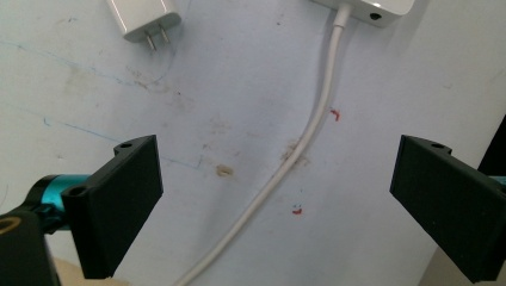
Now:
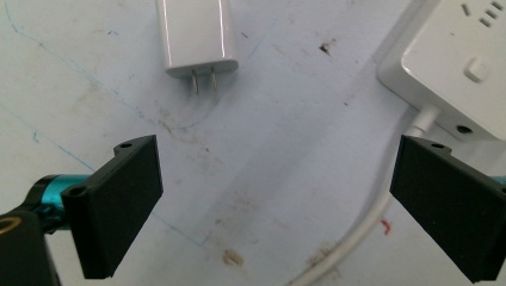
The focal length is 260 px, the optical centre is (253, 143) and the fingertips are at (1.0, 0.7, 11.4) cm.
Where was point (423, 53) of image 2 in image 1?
out of view
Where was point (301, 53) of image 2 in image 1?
out of view
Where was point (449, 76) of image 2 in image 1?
out of view
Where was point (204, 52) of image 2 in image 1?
[149, 13]
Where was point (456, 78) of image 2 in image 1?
out of view
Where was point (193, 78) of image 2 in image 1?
[148, 37]
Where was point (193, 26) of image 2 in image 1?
out of view
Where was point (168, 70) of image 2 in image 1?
[125, 36]
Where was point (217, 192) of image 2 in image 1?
[197, 124]
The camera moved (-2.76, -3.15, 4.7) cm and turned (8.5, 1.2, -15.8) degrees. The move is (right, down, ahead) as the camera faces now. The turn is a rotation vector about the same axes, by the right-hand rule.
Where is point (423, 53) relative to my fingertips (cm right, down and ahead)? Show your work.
Same point in image 1: out of view, so can't triangulate
Estimated depth: about 15.7 cm
Right of the camera = (x - centre x) * depth / focal length = (423 - 253) * 15.7 / 260 = 10.3 cm
Down from the camera = (y - centre y) * depth / focal length = (53 - 143) * 15.7 / 260 = -5.4 cm
From the fingertips = (right, down, depth) - fingertips = (10.3, -5.4, 15.7) - (1.0, 0.7, 11.4) = (9.3, -6.1, 4.3) cm
Is that point where the fingertips would close? no
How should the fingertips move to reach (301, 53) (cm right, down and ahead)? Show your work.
Same point in image 1: out of view, so can't triangulate
Estimated depth: about 18.6 cm
Right of the camera = (x - centre x) * depth / focal length = (301 - 253) * 18.6 / 260 = 3.4 cm
Down from the camera = (y - centre y) * depth / focal length = (53 - 143) * 18.6 / 260 = -6.4 cm
From the fingertips = (right, down, depth) - fingertips = (3.4, -6.4, 18.6) - (1.0, 0.7, 11.4) = (2.4, -7.1, 7.2) cm
Is that point where the fingertips would close? no
